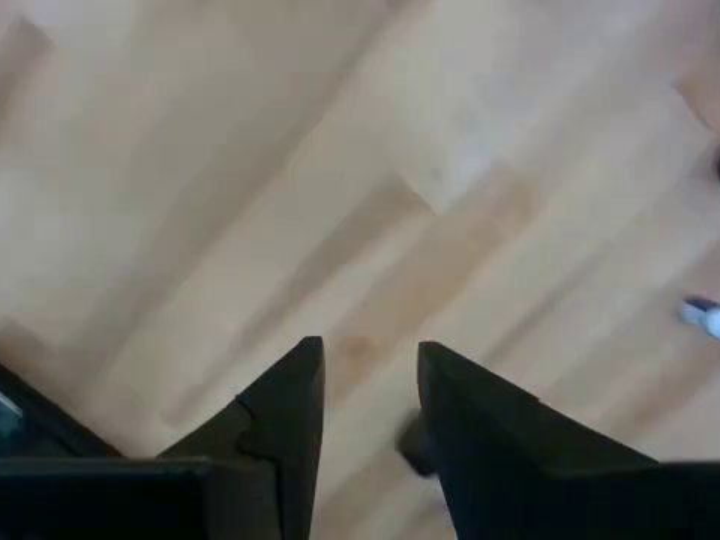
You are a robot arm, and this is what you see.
<question>I need to know: is the spot at pixel (303, 384) nearer the camera than the spot at pixel (104, 381) is?
A) Yes
B) No</question>
<answer>A)</answer>
<question>distance camera the spot at pixel (384, 99)
A) 56.9 centimeters
B) 28.6 centimeters
C) 112.9 centimeters
D) 224.2 centimeters</question>
<answer>B)</answer>
<question>Check: the spot at pixel (525, 197) nearer than 22 centimeters to camera?
A) No
B) Yes</question>
<answer>A)</answer>
<question>For this image, is the spot at pixel (359, 306) less than 50 centimeters away from the camera?
A) No
B) Yes</question>
<answer>B)</answer>
<question>Depth of the spot at pixel (558, 242) from the viewer?
A) 58.0 centimeters
B) 31.1 centimeters</question>
<answer>B)</answer>
<question>What is the depth value of the spot at pixel (693, 450)?
A) 35.2 centimeters
B) 19.0 centimeters
C) 10.3 centimeters
D) 65.1 centimeters</question>
<answer>A)</answer>
<question>Estimate the true distance between the spot at pixel (303, 384) and the spot at pixel (525, 197).
A) 45.4 centimeters
B) 14.5 centimeters
C) 25.6 centimeters</question>
<answer>C)</answer>
